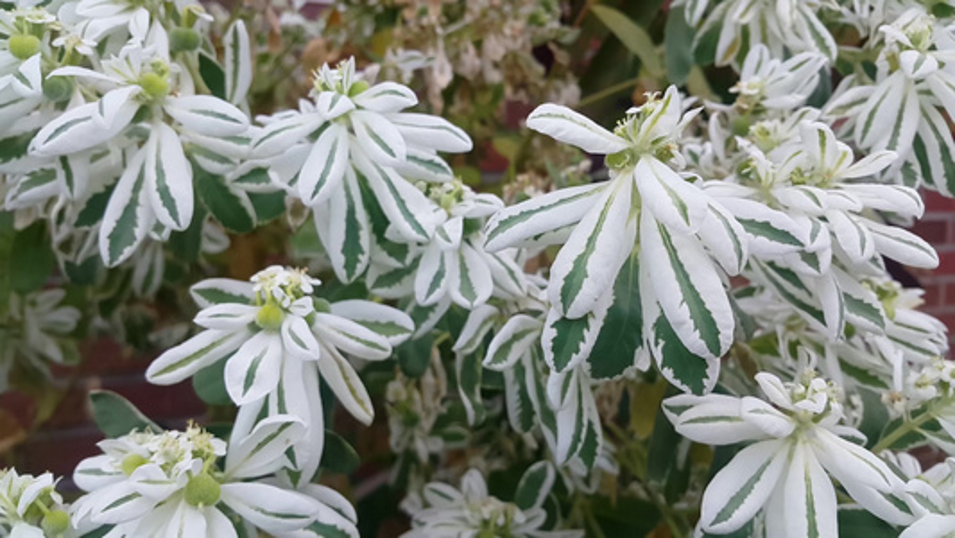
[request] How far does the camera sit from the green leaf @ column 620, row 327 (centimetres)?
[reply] Somewhere near 54.3 centimetres.
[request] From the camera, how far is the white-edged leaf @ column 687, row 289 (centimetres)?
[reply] I'd estimate 52.1 centimetres.
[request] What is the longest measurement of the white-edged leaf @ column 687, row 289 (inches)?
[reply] I make the white-edged leaf @ column 687, row 289 about 2.3 inches.
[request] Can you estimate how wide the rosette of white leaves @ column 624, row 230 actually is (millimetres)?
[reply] Around 114 millimetres across.
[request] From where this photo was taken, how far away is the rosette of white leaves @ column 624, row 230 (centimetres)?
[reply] It's about 53.0 centimetres away.
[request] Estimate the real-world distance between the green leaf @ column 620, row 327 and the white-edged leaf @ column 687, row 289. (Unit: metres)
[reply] The distance is about 0.035 metres.
